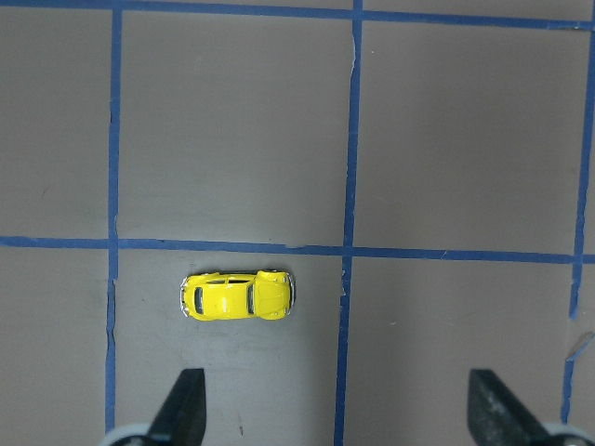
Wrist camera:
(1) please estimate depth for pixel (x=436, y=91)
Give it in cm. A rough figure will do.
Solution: 44 centimeters or so.
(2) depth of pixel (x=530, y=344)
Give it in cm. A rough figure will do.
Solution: It's 45 centimeters away.
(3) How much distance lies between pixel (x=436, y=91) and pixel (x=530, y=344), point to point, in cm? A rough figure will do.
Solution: About 28 centimeters.
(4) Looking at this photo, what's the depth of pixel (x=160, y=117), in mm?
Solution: Depth: 436 millimeters.
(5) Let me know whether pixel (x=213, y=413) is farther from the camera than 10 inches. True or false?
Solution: true
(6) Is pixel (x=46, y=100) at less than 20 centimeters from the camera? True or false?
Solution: false
